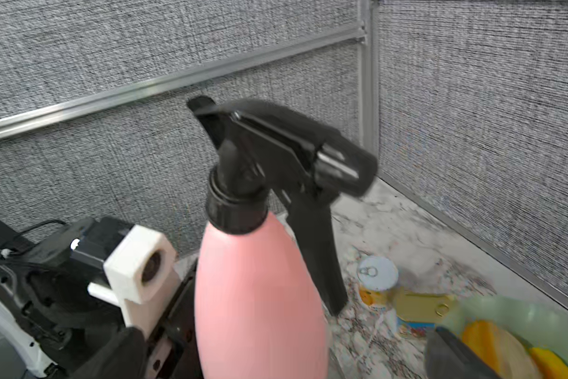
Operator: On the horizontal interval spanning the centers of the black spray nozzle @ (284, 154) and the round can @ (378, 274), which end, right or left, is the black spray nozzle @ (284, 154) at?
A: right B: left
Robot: B
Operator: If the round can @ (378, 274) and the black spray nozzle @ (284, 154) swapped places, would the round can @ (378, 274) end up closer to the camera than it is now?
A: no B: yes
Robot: B
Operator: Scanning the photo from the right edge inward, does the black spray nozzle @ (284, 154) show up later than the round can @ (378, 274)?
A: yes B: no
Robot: A
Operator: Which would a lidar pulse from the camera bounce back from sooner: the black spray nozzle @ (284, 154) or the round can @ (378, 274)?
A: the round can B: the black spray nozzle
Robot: B
